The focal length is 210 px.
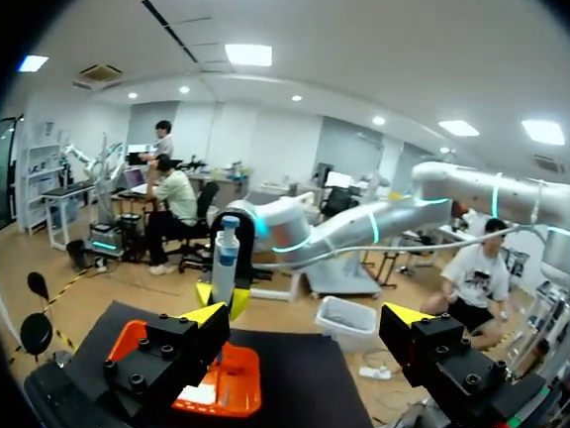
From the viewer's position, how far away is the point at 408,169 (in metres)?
5.24

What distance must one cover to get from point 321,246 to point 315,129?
16.059ft

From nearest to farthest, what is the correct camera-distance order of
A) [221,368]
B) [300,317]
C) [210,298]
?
[210,298]
[221,368]
[300,317]

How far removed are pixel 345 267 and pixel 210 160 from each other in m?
3.89

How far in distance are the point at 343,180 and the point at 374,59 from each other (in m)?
3.28

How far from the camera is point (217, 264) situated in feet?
0.66

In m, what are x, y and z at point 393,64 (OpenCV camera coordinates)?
(1.223, -1.819, 1.787)

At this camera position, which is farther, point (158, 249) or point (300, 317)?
point (158, 249)

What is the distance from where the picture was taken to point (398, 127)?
397.3 cm

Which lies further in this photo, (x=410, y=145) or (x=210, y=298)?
(x=410, y=145)

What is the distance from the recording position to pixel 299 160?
4.97 meters

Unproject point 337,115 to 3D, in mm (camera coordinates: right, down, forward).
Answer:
(1194, -2339, 4452)

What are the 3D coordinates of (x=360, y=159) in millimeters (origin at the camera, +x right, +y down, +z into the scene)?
(1949, -1464, 5120)

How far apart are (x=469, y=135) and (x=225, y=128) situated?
534.8 cm

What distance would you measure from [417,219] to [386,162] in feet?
18.22

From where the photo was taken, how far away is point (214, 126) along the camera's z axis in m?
4.62

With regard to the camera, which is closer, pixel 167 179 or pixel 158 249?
pixel 167 179

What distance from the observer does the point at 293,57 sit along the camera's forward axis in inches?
88.88

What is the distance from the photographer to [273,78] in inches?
117.19

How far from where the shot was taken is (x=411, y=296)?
208.9cm

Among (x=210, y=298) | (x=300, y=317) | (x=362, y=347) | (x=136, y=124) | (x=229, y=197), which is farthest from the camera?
(x=136, y=124)

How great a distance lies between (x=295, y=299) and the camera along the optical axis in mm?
1873

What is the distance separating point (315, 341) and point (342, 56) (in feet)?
9.19
